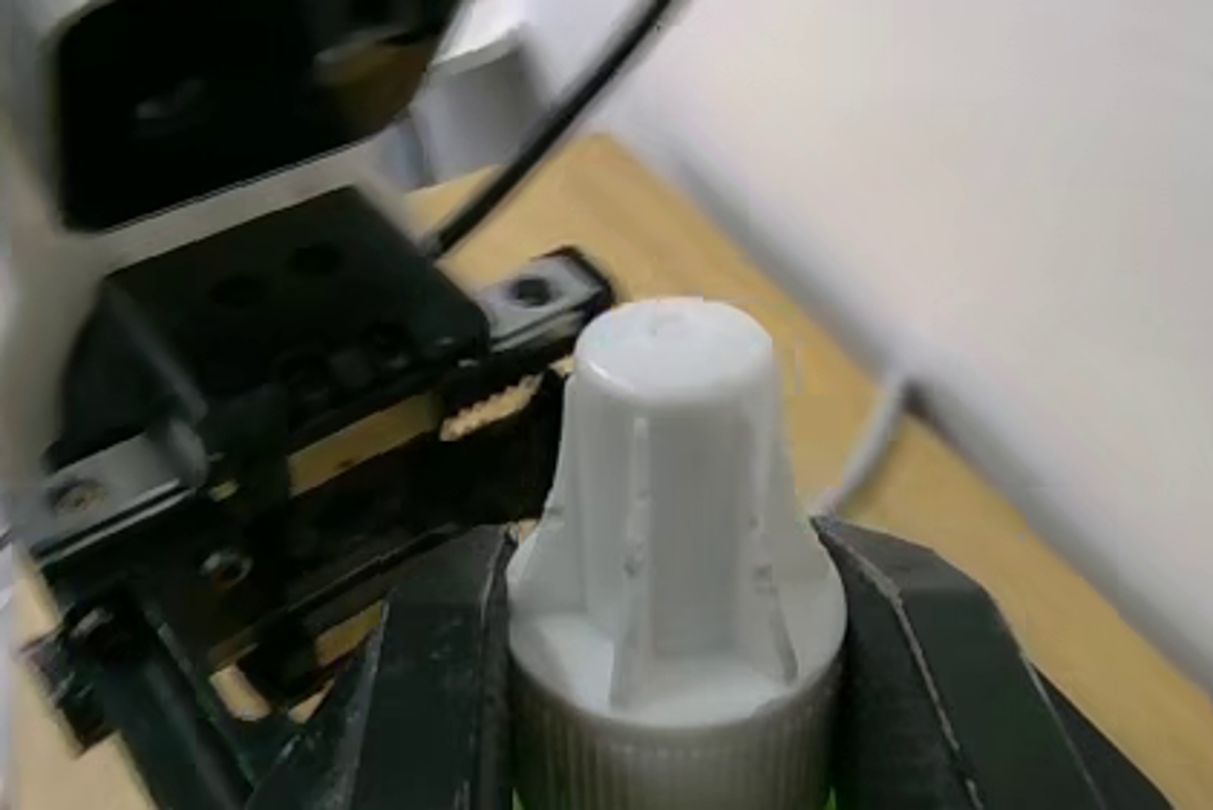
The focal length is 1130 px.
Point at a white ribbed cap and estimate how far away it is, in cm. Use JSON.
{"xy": [675, 598], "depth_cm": 7.7}
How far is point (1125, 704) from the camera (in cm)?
29.0
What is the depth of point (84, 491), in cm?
12.5
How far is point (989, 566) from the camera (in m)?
0.336
